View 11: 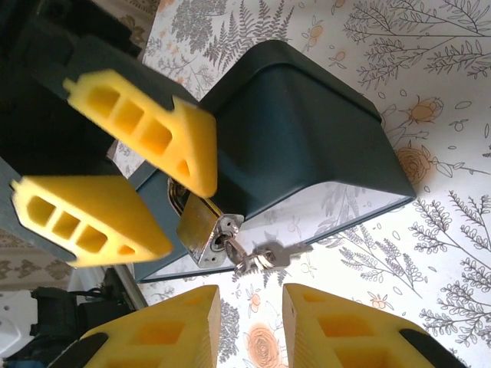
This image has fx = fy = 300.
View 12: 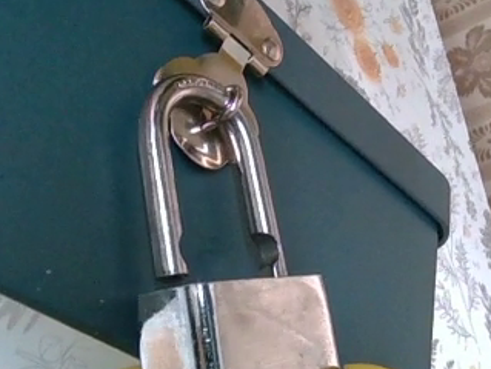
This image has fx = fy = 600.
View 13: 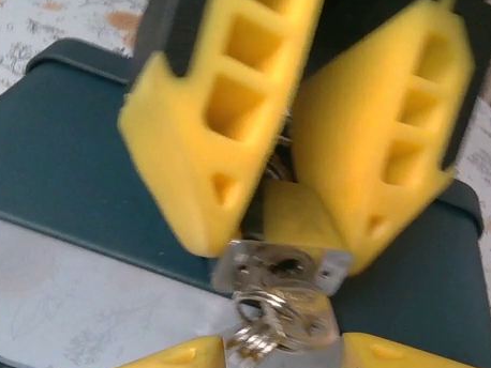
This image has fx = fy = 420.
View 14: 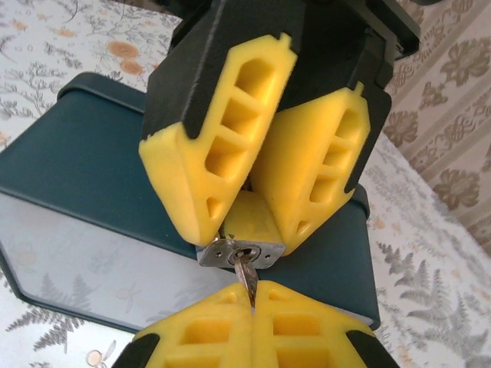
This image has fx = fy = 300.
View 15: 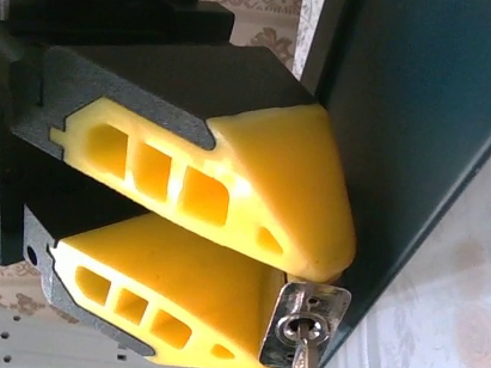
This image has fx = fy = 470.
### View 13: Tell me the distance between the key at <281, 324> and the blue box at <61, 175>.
0.071m or so.

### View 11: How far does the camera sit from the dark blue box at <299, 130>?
Somewhere near 0.120m.

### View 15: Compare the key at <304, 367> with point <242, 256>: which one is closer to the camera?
I'd say the key at <304, 367>.

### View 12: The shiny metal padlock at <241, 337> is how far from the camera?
Maybe 0.085m.

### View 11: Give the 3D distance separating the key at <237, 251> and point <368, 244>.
Somewhere around 0.127m.

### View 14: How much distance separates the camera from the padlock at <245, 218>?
I'd estimate 0.104m.

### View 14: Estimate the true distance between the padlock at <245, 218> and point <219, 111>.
Close to 0.041m.

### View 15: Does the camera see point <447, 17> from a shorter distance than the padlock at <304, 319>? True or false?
True.

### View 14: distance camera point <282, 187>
Maybe 0.113m.

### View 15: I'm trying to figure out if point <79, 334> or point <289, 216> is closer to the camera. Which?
Should be point <289, 216>.

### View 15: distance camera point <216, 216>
0.098m.

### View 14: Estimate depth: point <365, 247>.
Close to 0.148m.

